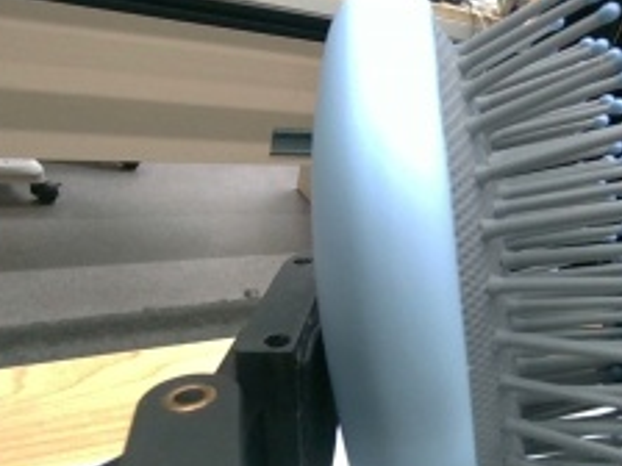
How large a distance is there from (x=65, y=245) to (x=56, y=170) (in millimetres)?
444

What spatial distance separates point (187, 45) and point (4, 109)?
0.34 metres

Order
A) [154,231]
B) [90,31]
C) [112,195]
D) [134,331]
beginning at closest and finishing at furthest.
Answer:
[90,31], [134,331], [154,231], [112,195]

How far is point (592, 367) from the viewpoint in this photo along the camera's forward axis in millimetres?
79

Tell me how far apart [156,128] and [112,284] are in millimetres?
396

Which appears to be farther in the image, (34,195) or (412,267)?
(34,195)

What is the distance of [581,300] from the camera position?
0.261ft

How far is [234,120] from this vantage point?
1.35m

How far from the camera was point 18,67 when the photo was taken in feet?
3.81

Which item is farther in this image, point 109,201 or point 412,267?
point 109,201

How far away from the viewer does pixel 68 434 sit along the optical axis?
30.7cm

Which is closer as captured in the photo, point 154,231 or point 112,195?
point 154,231

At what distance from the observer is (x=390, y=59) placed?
0.252 ft

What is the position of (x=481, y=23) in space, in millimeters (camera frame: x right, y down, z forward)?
(412, -505, 1421)

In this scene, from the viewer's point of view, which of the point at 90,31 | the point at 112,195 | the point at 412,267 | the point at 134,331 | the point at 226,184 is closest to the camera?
the point at 412,267

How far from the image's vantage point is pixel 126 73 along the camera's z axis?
1227mm

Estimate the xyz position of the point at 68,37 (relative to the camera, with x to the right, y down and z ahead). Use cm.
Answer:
(-41.7, -34.3, 115.9)

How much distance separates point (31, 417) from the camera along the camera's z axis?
315 mm

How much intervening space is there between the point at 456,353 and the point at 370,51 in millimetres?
40

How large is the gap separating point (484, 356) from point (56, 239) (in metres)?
1.65

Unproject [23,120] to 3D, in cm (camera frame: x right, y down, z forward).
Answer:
(-51.4, -20.3, 121.1)

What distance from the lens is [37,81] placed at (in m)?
1.18

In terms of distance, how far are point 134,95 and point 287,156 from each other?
13.91 inches
